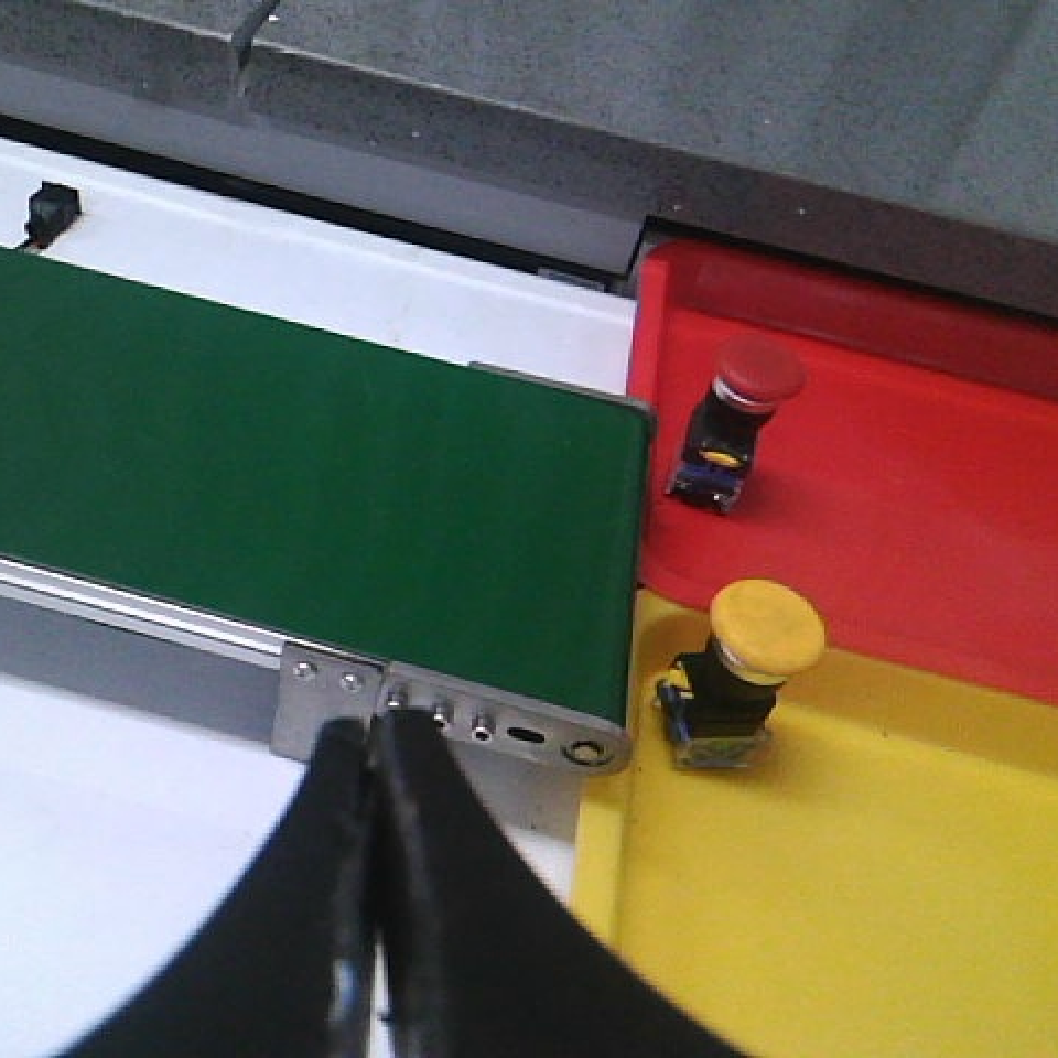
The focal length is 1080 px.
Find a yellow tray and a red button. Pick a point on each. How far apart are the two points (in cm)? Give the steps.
Yellow tray: at (869, 893), depth ≈ 38.3 cm
Red button: at (757, 364), depth ≈ 45.2 cm
Difference in the image plane ≈ 19.4 cm
Depth difference = 45.2 - 38.3 = 6.9 cm
Straight-line distance = sqrt(difference in the image plane^2 + depth difference^2) = sqrt(19.4^2 + 6.9^2) = 20.6 cm
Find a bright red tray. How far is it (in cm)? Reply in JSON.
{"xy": [913, 494], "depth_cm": 52.0}
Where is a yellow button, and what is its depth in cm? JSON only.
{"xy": [770, 633], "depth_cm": 35.9}
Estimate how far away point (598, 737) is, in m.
0.34
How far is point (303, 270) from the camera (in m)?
0.59
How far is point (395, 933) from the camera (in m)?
0.09
